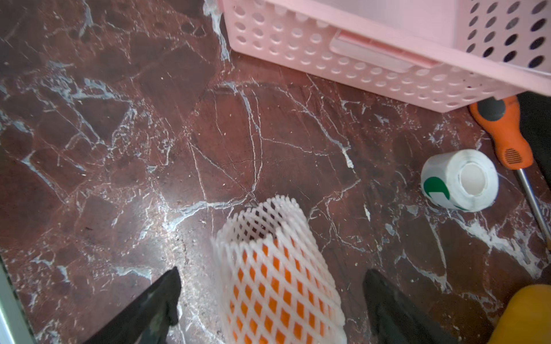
Relative to the short white tape roll at pixel (460, 182), the small round orange at pixel (270, 304) is on the left in the image.
For the pink perforated plastic basket at pixel (358, 74) versus the short white tape roll at pixel (460, 182) in the camera frame, the vertical direction is up.
In distance from the camera, the small round orange at pixel (270, 304) compared with the short white tape roll at pixel (460, 182) is closer.
The pink perforated plastic basket at pixel (358, 74), as compared with the small round orange at pixel (270, 304), is found further to the right in the image.
Judged by distance to the camera, the pink perforated plastic basket at pixel (358, 74) versus the small round orange at pixel (270, 304) is farther.
Vertical direction in the photo, the small round orange at pixel (270, 304) to the pink perforated plastic basket at pixel (358, 74): up.
